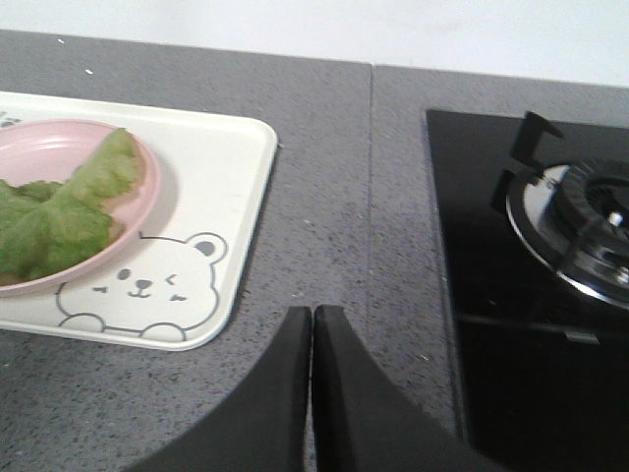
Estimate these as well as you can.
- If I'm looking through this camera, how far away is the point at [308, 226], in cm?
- Somewhere near 41.6 cm.
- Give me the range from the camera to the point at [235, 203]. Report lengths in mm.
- The point at [235, 203] sits about 429 mm away.
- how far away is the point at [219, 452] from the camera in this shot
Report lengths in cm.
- I'd say 6.1 cm.
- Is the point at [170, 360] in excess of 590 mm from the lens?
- No
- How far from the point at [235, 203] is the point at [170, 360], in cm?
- Best guess: 15.3 cm.
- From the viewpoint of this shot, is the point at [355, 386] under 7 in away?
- Yes
